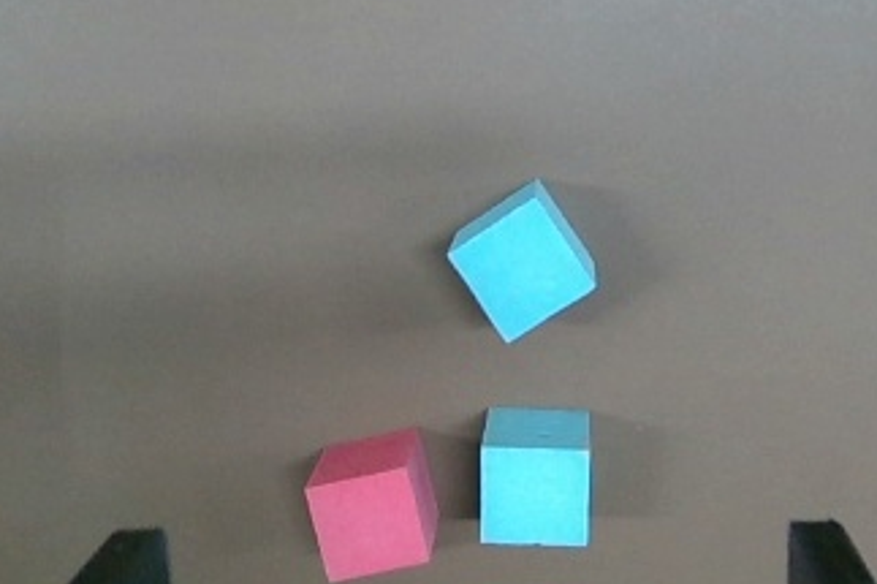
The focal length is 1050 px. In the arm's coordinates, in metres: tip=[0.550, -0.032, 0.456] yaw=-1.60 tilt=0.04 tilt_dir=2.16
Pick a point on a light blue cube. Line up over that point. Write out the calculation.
Light blue cube: at (525, 262)
Going straight down, the gripper lands at: (549, 150)
Gap right in the picture ≈ -0.012 m
Gap up in the picture ≈ -0.053 m
Picture right, in the arm's axes = (cos(yaw), sin(yaw)) = (cos(-1.60), sin(-1.60)) = (-0.029, -1.000)
Picture up, in the arm's axes = (-sin(yaw), cos(yaw)) = (1.000, -0.029)
Move = gap right × picture right + gap up × picture up = -0.012 × (-0.029, -1.000) + (-0.053) × (1.000, -0.029) = (-0.053, 0.014) m
New position = tip + move = (0.550, -0.032) + (-0.053, 0.014) = (0.497, -0.018) m
Distance to move = √((-0.053)² + 0.014²) = 0.055 m
Lined up already (within 0.02 m)? 0.055 ≥ 0.02, so no
